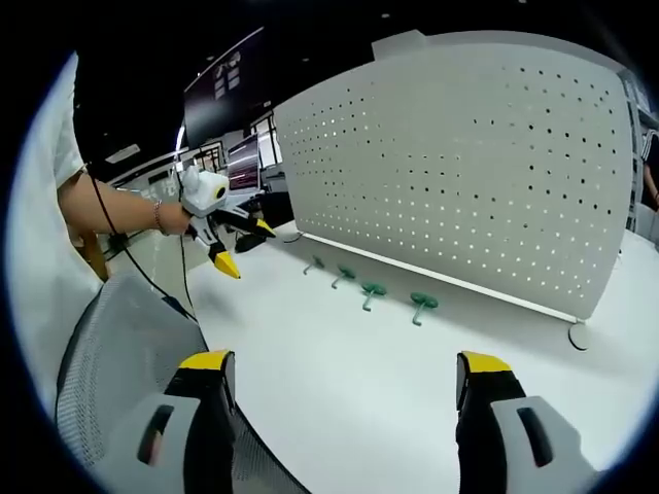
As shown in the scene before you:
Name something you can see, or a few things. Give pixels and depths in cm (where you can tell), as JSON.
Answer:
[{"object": "mesh chair", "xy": [113, 350]}, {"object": "pegboard", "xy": [463, 154], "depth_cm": 23.6}, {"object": "hooks", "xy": [373, 292], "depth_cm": 34.5}]

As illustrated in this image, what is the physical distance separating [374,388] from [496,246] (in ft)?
0.814

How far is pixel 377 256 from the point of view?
1.441ft

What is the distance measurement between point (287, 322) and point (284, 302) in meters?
0.053

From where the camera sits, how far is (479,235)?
269mm

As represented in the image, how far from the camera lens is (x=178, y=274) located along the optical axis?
2061 millimetres

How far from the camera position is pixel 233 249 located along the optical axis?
61.9 centimetres

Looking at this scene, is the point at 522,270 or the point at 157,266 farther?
the point at 157,266

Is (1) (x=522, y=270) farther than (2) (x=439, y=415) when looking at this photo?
Yes

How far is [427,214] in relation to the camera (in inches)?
12.58

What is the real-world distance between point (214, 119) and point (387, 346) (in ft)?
3.229

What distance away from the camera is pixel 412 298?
31.2 centimetres

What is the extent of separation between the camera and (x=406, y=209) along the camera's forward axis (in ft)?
1.132

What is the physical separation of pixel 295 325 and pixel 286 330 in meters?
0.015

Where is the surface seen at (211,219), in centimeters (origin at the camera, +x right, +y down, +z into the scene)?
(-23.3, -6.0, 33.6)

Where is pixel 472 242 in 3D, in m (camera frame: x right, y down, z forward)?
(0.193, -0.016, 0.283)

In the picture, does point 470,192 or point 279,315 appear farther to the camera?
point 279,315

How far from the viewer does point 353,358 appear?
0.795 ft
